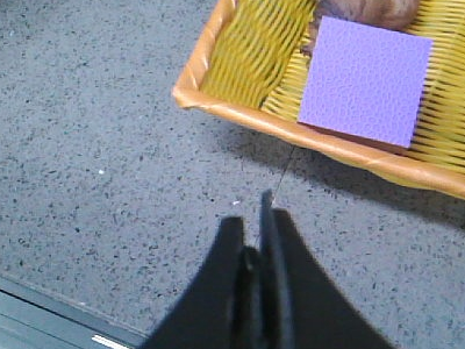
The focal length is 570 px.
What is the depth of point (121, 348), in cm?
34.5
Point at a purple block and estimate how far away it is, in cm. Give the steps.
Location: (367, 69)
Endpoints: (309, 69), (421, 93)
Span in the image = sqrt((421 - 309)**2 + (93 - 69)**2) = 115 px
Physical span ~ 5.9 cm
Depth = focal length * physical span / span in the image = 570 * 5.9 / 115 = 29.2 cm
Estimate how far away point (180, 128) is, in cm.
37.7
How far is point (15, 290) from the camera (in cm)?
32.9
